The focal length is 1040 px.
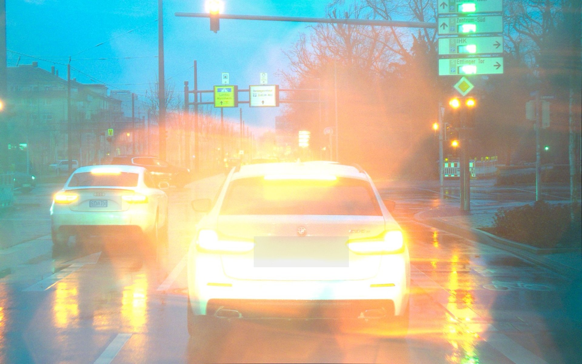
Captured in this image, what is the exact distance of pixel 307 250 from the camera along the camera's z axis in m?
7.64

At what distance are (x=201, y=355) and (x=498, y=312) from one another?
2.17 metres

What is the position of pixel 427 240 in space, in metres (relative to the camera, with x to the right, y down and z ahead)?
(1.02, 0.46, 7.61)

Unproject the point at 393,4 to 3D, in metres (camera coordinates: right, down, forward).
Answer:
(2.86, -4.74, 28.59)

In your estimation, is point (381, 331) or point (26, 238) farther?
point (26, 238)

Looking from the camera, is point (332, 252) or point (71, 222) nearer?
point (332, 252)

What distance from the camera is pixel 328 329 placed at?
24.7ft

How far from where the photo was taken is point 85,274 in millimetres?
17310

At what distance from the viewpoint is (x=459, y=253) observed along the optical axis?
7.54 meters

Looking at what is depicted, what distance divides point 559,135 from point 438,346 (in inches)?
852

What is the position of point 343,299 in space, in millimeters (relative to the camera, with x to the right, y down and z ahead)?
(395, 878, 7553)

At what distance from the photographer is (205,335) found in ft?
24.7

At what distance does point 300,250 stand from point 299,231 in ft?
0.45

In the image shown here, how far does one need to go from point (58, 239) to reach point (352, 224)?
34.9 ft

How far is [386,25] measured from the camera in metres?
28.7

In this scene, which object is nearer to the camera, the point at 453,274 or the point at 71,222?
the point at 453,274

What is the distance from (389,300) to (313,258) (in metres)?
0.63

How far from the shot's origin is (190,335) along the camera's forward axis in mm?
7498

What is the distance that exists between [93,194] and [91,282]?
4.75 feet

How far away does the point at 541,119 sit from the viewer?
32828 mm

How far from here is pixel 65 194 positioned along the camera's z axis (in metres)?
17.4
